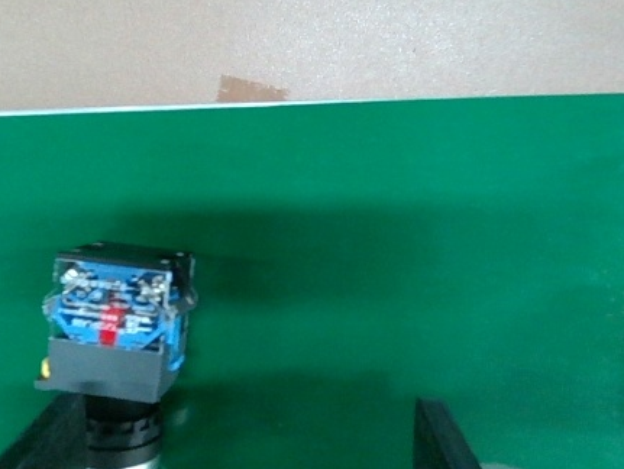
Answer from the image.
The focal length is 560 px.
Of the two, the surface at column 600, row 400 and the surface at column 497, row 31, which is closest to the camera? the surface at column 600, row 400
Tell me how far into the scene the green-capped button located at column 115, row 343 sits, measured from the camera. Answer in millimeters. 156 mm
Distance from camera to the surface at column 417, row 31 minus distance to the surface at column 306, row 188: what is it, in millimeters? 57 mm
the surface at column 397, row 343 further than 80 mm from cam yes
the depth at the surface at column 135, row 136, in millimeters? 168 mm
